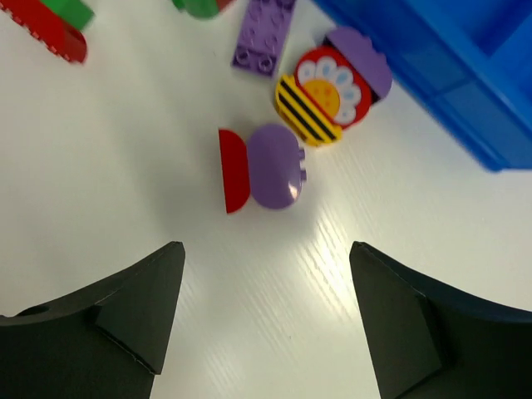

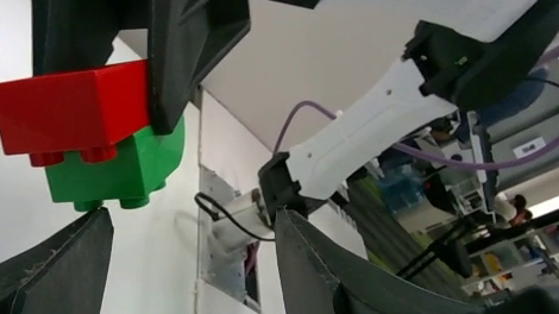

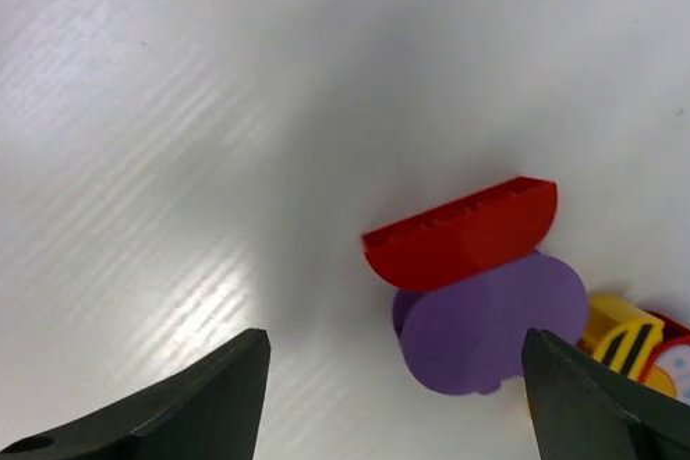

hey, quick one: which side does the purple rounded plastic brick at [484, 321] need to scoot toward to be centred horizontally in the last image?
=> left
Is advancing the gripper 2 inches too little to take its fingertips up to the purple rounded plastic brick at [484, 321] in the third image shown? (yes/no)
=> no
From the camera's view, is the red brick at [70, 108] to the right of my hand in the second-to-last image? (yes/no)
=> no
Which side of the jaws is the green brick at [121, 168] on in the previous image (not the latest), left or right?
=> left
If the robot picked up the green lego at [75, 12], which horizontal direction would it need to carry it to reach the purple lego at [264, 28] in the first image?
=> right
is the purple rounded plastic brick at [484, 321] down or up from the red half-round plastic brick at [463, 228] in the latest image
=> down
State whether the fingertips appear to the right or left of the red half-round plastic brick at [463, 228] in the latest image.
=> left
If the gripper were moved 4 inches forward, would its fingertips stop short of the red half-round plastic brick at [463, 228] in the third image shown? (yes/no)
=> no
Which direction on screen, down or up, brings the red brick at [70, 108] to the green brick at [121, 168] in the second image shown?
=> down
